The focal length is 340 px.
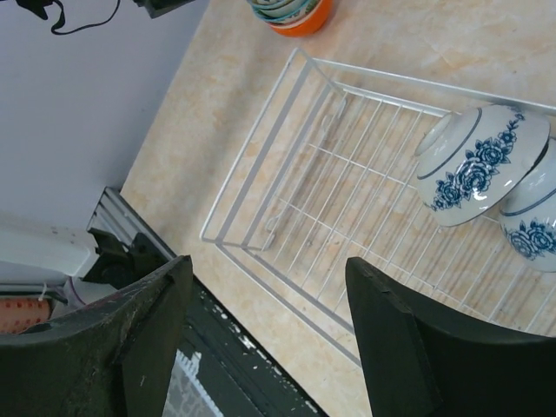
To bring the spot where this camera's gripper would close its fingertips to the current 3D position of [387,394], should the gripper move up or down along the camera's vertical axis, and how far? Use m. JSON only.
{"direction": "down", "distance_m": 0.031}

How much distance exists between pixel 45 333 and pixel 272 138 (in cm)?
37.9

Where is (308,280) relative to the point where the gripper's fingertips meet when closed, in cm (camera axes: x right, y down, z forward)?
(4.7, 7.6, 32.5)

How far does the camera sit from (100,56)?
70.7 cm

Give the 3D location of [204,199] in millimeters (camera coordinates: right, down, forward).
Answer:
(-135, -22, 628)

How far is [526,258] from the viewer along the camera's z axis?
0.836 feet

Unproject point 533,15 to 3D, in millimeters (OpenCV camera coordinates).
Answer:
(284, -217, 374)

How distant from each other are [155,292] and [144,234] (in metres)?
0.656

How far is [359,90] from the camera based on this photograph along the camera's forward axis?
478mm

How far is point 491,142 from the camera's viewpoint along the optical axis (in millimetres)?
250

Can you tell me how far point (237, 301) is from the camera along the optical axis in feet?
1.770

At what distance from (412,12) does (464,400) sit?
1.716 ft

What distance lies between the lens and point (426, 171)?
0.291m

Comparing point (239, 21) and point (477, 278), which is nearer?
point (477, 278)

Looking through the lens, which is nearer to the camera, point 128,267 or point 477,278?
point 477,278

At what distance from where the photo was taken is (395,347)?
0.088 meters

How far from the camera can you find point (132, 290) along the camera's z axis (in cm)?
10.0

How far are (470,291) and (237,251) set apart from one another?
33.6 centimetres

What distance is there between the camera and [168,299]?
0.112 meters

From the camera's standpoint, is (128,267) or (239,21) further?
(239,21)

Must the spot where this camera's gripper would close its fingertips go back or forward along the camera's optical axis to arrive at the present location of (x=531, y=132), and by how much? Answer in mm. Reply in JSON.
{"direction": "forward", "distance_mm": 97}

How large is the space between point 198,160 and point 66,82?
325mm

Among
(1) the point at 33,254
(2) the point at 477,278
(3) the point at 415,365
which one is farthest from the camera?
(1) the point at 33,254

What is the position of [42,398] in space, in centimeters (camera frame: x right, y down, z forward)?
(-3.9, 3.1, 5.6)

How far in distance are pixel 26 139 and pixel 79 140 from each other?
0.322 feet

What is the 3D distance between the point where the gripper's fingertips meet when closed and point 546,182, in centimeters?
20.8

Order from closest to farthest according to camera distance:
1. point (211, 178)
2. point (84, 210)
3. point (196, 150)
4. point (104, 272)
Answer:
1. point (104, 272)
2. point (211, 178)
3. point (196, 150)
4. point (84, 210)
